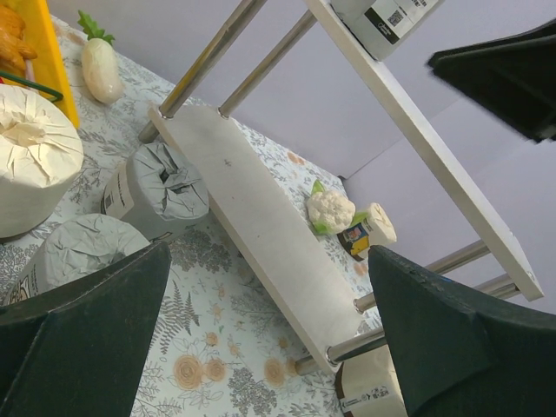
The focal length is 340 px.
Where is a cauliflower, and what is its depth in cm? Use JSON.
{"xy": [331, 210], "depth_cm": 80.5}
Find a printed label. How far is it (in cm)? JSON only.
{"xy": [118, 201], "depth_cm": 39.2}
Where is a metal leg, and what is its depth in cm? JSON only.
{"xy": [244, 13], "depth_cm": 43.7}
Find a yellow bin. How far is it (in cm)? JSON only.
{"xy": [49, 69], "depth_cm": 44.9}
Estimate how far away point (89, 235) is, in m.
0.290
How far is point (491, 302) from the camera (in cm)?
8.4
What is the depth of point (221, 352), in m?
0.459
